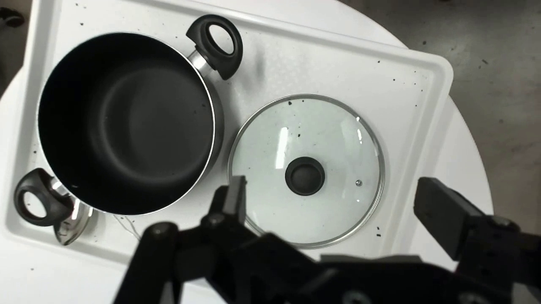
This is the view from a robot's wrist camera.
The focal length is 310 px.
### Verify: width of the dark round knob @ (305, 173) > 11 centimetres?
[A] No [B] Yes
A

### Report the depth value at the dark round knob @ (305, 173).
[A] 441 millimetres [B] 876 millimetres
A

